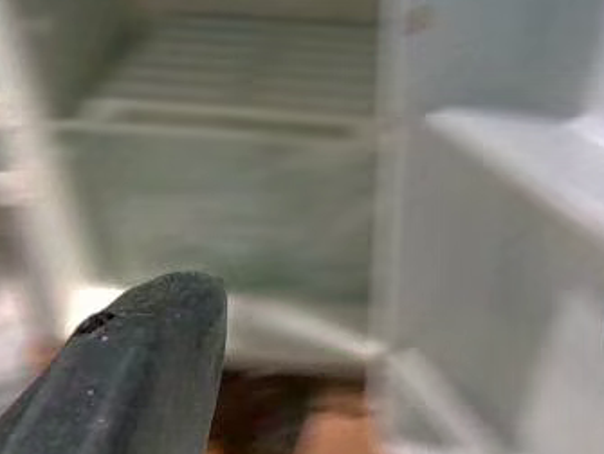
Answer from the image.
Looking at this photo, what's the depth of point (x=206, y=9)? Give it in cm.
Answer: Looks like 92.9 cm.
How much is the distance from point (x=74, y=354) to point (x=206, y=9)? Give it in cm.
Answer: 90.7 cm or so.
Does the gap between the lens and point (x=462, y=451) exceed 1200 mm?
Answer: No.
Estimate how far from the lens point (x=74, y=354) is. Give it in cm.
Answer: Approximately 7.3 cm.
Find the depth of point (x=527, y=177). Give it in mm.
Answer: Its depth is about 394 mm.
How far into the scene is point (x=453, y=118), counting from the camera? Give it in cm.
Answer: About 44.1 cm from the camera.
